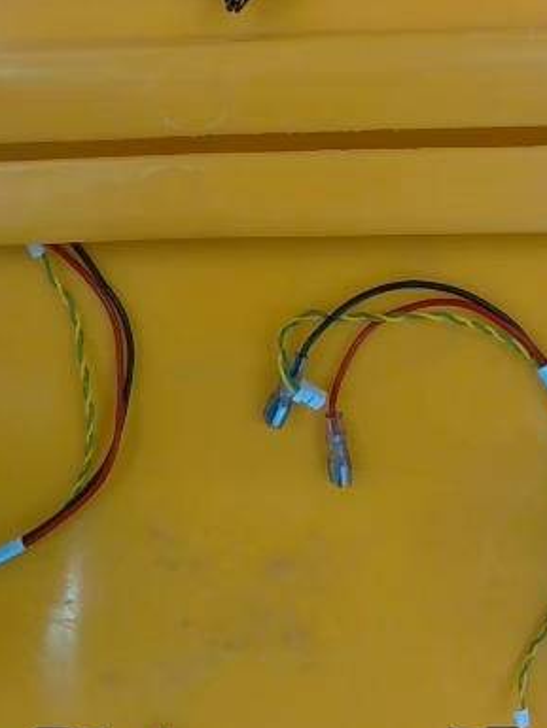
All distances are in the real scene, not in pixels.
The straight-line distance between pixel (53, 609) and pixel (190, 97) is 18.2 cm.
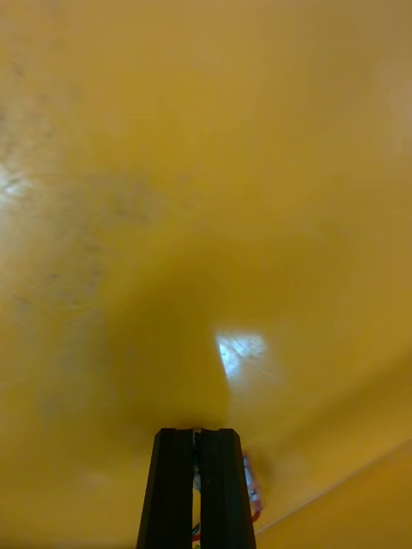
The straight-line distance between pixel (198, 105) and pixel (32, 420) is 9.6 cm.
